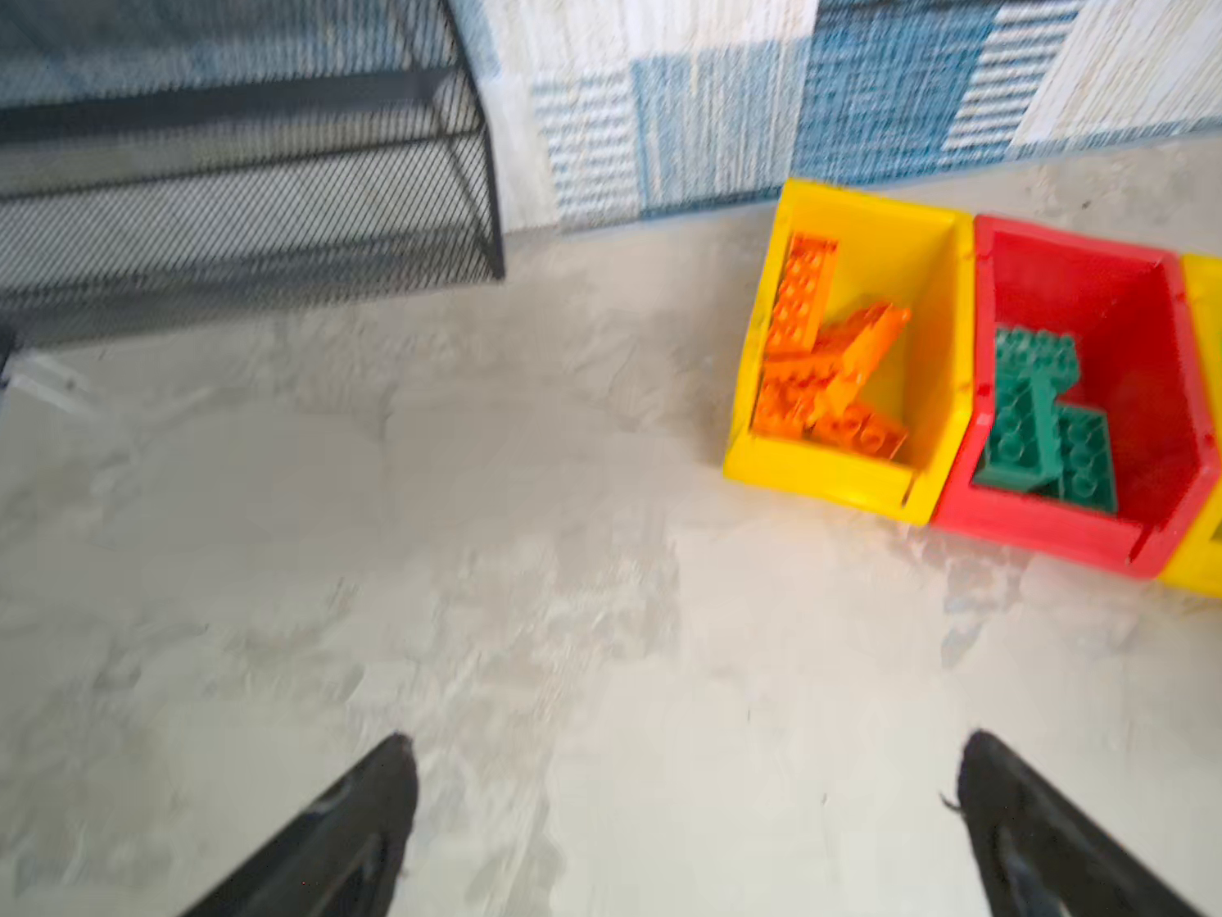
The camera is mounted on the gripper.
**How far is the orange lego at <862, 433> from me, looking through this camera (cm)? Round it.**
34 cm

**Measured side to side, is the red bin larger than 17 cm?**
no

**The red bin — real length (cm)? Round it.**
18 cm

